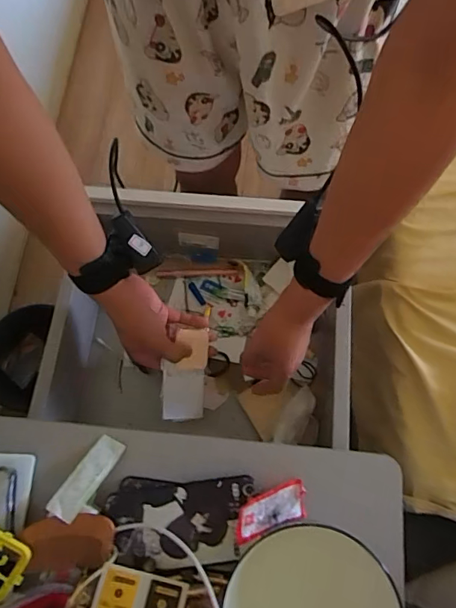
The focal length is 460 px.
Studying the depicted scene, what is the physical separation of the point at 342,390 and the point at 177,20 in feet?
1.514

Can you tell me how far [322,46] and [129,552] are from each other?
0.571 metres

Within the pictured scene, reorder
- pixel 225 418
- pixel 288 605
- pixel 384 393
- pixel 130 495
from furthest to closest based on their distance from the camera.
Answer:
pixel 384 393
pixel 225 418
pixel 130 495
pixel 288 605

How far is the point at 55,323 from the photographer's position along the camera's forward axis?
585 mm

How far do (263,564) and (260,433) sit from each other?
0.204m

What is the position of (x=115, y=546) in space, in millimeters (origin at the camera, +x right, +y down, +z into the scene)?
(-108, 233, 442)

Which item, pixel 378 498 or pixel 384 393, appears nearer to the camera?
pixel 378 498

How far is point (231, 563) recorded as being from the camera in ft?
1.452

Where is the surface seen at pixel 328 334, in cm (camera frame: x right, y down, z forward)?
(14.3, 4.3, 65.6)

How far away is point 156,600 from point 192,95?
58.5 cm

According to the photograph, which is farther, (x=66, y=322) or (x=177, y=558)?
(x=66, y=322)

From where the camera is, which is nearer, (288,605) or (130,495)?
(288,605)

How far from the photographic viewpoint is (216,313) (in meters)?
0.692

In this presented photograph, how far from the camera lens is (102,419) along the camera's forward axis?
0.644 metres

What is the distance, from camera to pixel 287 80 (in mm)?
557

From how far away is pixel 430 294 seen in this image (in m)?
0.759

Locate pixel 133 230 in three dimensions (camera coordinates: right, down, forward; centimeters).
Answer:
(-10.2, -8.0, 50.2)

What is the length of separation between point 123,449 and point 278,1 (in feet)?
1.612

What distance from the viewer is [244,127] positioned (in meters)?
0.740

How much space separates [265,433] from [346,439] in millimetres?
125

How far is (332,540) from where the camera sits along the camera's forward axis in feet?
1.404

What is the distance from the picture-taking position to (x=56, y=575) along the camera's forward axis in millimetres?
450

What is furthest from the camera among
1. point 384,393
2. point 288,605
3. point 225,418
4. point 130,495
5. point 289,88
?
point 384,393
